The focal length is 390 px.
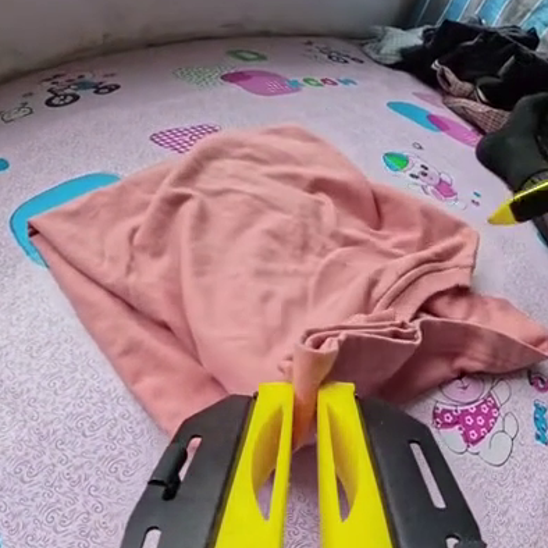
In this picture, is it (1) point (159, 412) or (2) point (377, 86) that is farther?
(2) point (377, 86)

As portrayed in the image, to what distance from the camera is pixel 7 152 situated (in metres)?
0.53

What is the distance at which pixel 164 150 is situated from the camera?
57.1 cm

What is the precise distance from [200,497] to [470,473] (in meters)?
0.33

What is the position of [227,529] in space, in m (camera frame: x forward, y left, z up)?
(0.067, 0.010, -0.050)

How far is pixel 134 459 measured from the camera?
262 millimetres

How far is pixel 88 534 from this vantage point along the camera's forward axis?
0.707ft

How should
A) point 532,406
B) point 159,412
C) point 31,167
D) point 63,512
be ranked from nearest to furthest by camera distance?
point 63,512 < point 159,412 < point 532,406 < point 31,167

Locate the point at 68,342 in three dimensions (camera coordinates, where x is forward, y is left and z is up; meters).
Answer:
(0.323, 0.184, -0.052)

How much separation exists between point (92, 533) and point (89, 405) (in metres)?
0.10

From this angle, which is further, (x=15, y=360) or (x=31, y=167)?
(x=31, y=167)

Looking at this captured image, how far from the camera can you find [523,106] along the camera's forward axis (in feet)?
2.73

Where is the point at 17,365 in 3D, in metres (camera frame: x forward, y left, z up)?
(0.298, 0.227, -0.066)

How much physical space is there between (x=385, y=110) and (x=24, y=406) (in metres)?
0.90

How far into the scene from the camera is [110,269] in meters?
0.37

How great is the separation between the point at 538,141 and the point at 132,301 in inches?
37.87

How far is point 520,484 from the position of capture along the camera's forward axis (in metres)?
0.30

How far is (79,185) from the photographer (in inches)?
19.12

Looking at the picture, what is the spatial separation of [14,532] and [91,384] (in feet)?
0.44

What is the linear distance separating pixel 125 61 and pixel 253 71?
29.2 cm

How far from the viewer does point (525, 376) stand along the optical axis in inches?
15.65

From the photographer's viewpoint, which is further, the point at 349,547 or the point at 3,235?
the point at 3,235

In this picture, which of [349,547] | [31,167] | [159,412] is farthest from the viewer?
[31,167]
